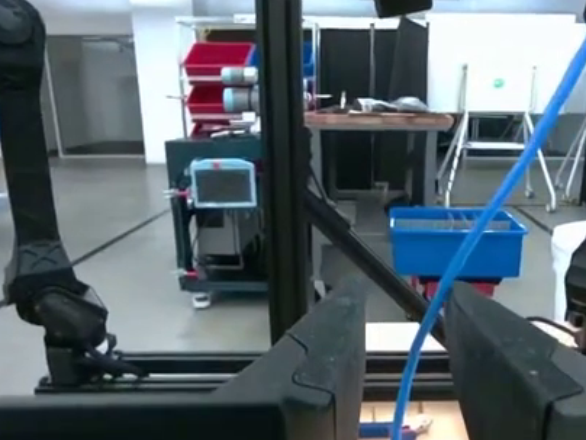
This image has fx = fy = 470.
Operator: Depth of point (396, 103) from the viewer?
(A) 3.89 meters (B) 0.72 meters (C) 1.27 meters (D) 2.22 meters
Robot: D
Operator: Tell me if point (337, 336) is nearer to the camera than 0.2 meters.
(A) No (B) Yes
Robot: B
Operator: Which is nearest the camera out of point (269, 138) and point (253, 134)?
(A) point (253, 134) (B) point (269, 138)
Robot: B
